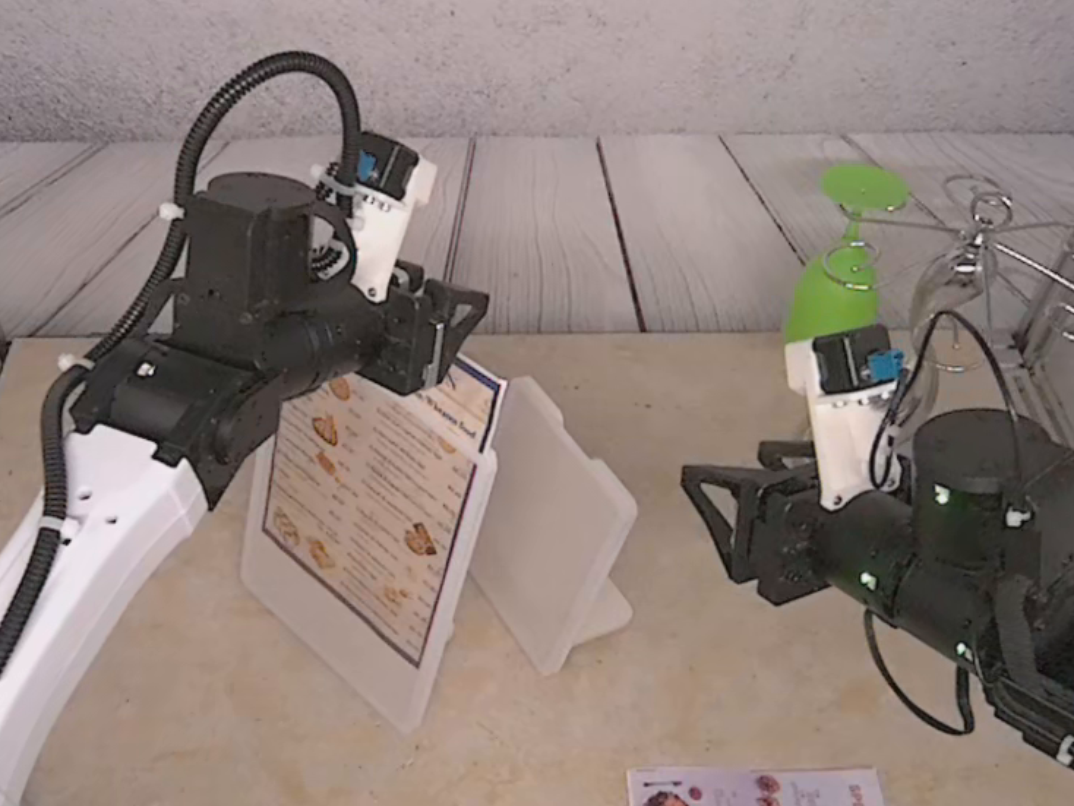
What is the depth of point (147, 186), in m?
1.12
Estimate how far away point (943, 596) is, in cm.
52.2
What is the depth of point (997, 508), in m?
0.47
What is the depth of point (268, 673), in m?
0.98
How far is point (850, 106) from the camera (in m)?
1.06
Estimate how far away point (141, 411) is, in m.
0.53
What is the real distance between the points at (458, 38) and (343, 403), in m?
0.38
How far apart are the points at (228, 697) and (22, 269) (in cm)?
53.9
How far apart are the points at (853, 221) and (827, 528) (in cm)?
49.1
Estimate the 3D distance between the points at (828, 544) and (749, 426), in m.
0.60
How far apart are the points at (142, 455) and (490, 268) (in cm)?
72.8
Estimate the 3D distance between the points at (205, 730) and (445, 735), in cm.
20.7
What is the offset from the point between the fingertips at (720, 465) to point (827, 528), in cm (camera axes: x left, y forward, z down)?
-3.2, -10.0, 2.9
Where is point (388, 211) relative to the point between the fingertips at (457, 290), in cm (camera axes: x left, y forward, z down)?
4.1, -9.7, -3.5
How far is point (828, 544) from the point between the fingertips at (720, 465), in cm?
11.2
